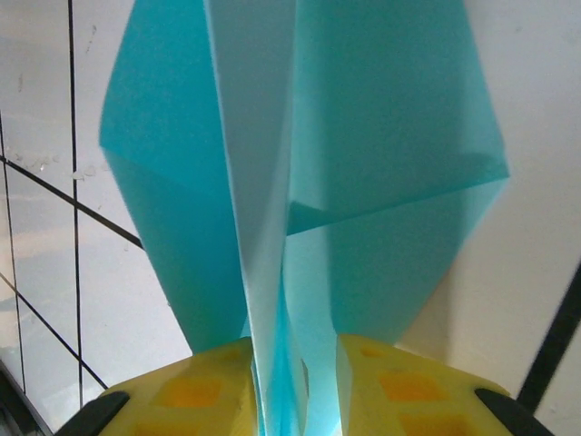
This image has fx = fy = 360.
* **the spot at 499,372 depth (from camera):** 7.7 centimeters
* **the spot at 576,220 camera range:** 6.5 centimeters
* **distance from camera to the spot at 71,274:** 20.2 centimeters
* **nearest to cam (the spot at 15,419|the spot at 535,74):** the spot at 535,74
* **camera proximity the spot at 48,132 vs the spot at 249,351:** the spot at 249,351
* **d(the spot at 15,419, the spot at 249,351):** 34.7 centimeters
